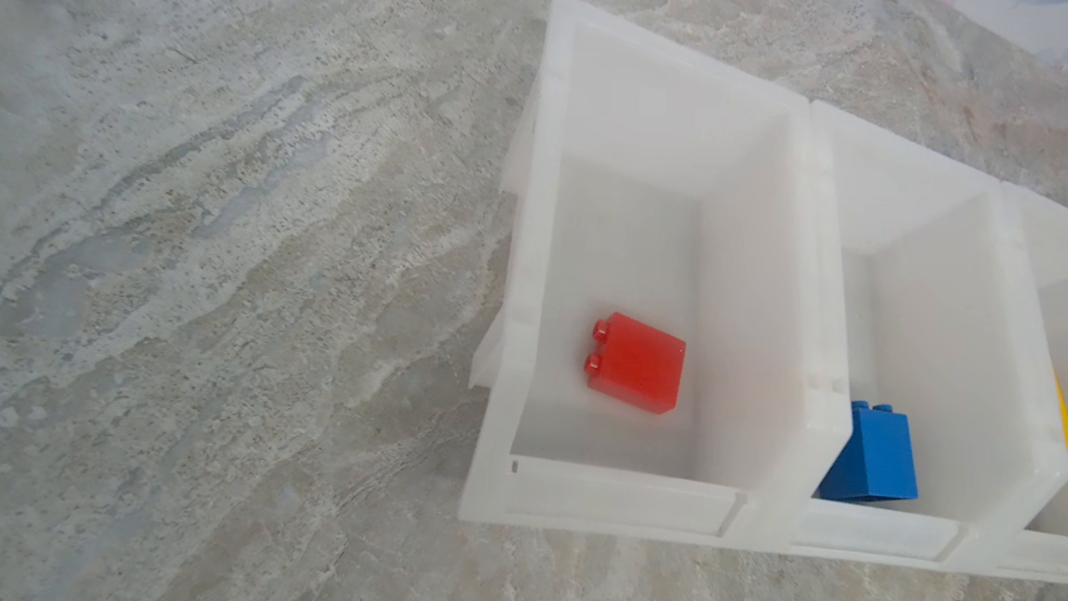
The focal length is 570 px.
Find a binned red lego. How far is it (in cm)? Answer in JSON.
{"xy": [637, 361], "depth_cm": 25.6}
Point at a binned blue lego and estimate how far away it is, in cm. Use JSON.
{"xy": [874, 470], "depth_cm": 26.6}
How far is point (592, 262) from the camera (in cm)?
28.0
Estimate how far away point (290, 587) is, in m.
0.201
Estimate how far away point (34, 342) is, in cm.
19.3
